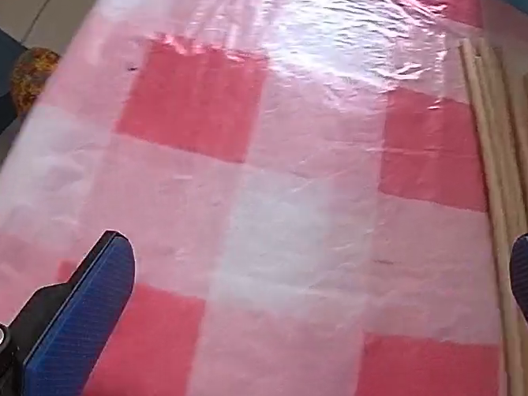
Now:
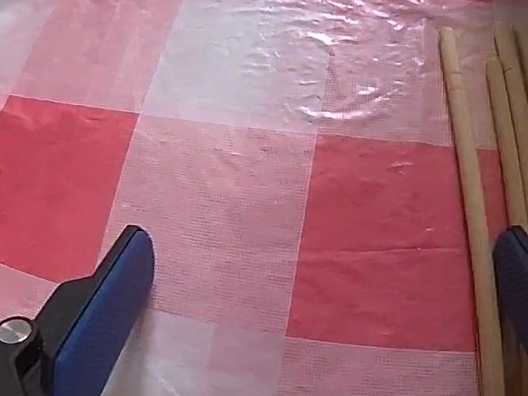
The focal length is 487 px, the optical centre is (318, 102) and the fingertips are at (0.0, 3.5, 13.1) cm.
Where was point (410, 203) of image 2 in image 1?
[443, 128]
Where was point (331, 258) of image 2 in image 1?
[401, 152]
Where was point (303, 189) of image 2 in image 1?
[382, 113]
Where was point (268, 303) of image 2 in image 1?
[366, 173]
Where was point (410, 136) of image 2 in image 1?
[441, 94]
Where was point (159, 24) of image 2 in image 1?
[275, 5]
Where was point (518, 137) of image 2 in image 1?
[499, 106]
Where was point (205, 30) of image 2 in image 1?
[308, 14]
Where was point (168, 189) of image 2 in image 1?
[297, 104]
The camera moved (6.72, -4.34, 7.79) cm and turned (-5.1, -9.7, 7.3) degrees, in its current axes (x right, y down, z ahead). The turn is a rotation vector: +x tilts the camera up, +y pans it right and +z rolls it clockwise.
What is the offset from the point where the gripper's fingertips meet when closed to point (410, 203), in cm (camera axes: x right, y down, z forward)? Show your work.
Match in image 1: (443, 128)
Lens distortion: small
Corrected for the turn = (443, 128) rotated by (5.1, 9.7, -7.3) degrees = (535, 62)
Parallax in y = 62 - 203 = -141 px
Pixels from centre = 62 - 102 = -40 px
Depth = (focal length * move down - pixels from centre * move ahead) / parallax = (487 * (-4.34) - (-40) * 7.79) / (-141) = (-2113.58 - (-311.6)) / (-141) = -1801.98 / (-141) = 12.8 cm
Right of the camera = (x - centre x) * depth / focal length = (410 - 318) * 12.8 / 487 = 2.4 cm
Down from the camera = (y - centre y) * depth / focal length = (203 - 102) * 12.8 / 487 = 2.7 cm
From the fingertips = (right, down, depth) - fingertips = (2.4, 2.7, 12.8) - (0.0, 3.5, 13.1) = (2.4, -0.8, -0.3) cm
Between the fingers? maybe
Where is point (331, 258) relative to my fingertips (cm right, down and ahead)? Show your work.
Match in image 1: (401, 152)
Lens distortion: small
Corrected for the turn = (401, 152) rotated by (5.1, 9.7, -7.3) degrees = (492, 93)
Parallax in y = 93 - 258 = -165 px
Pixels from centre = 93 - 102 = -9 px
Depth = (focal length * move down - pixels from centre * move ahead) / parallax = (487 * (-4.34) - (-9) * 7.79) / (-165) = (-2113.58 - (-70.11)) / (-165) = -2043.47 / (-165) = 12.4 cm
Right of the camera = (x - centre x) * depth / focal length = (331 - 318) * 12.4 / 487 = 0.3 cm
Down from the camera = (y - centre y) * depth / focal length = (258 - 102) * 12.4 / 487 = 4.0 cm
From the fingertips = (right, down, depth) - fingertips = (0.3, 4.0, 12.4) - (0.0, 3.5, 13.1) = (0.3, 0.5, -0.7) cm
Between the fingers? yes
